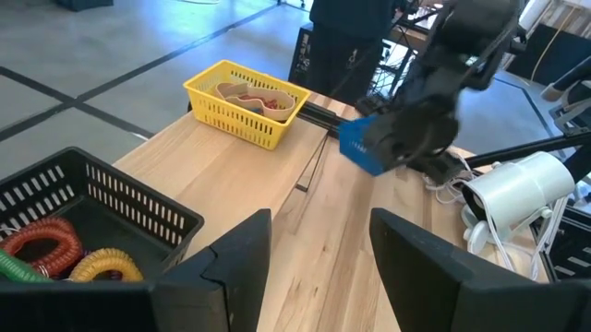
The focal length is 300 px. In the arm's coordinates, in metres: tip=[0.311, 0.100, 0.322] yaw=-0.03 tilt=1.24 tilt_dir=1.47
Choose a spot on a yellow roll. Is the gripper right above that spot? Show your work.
Yellow roll: at (107, 259)
Going straight down, the gripper lands: below the picture
Error right in the picture: about -0.135 m
Error up in the picture: about 0.065 m
Picture right, in the arm's axes = (cos(yaw), sin(yaw)) = (cos(-0.03), sin(-0.03)) = (1.000, -0.030)
Picture up, in the arm's axes = (-sin(yaw), cos(yaw)) = (0.030, 1.000)
Move = error right * picture right + error up * picture up = -0.135 * (1.000, -0.030) + 0.065 * (0.030, 1.000) = (-0.133, 0.069) m
New position = tip + move = (0.311, 0.100) + (-0.133, 0.069) = (0.178, 0.169) m
Length of the move = sqrt((-0.133)^2 + 0.069^2) = 0.150 m
Lined up (within 0.02 m)? 0.150 >= 0.02, so no
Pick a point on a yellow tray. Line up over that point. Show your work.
Yellow tray: at (238, 121)
Going straight down, the gripper lands: below the picture
Error right in the picture: about -0.064 m
Error up in the picture: about 0.281 m
Picture right, in the arm's axes = (cos(yaw), sin(yaw)) = (cos(-0.03), sin(-0.03)) = (1.000, -0.030)
Picture up, in the arm's axes = (-sin(yaw), cos(yaw)) = (0.030, 1.000)
Move = error right * picture right + error up * picture up = -0.064 * (1.000, -0.030) + 0.281 * (0.030, 1.000) = (-0.056, 0.283) m
New position = tip + move = (0.311, 0.100) + (-0.056, 0.283) = (0.255, 0.383) m
Length of the move = sqrt((-0.056)^2 + 0.283^2) = 0.288 m
Lined up to begin with (within 0.02 m)? 0.288 >= 0.02, so no
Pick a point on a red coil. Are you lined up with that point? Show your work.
Red coil: at (54, 229)
Going straight down, the gripper lands: below the picture
Error right in the picture: about -0.193 m
Error up in the picture: about 0.091 m
Picture right, in the arm's axes = (cos(yaw), sin(yaw)) = (cos(-0.03), sin(-0.03)) = (1.000, -0.030)
Picture up, in the arm's axes = (-sin(yaw), cos(yaw)) = (0.030, 1.000)
Move = error right * picture right + error up * picture up = -0.193 * (1.000, -0.030) + 0.091 * (0.030, 1.000) = (-0.190, 0.097) m
New position = tip + move = (0.311, 0.100) + (-0.190, 0.097) = (0.121, 0.197) m
Length of the move = sqrt((-0.190)^2 + 0.097^2) = 0.213 m
Lined up (within 0.02 m)? 0.213 >= 0.02, so no
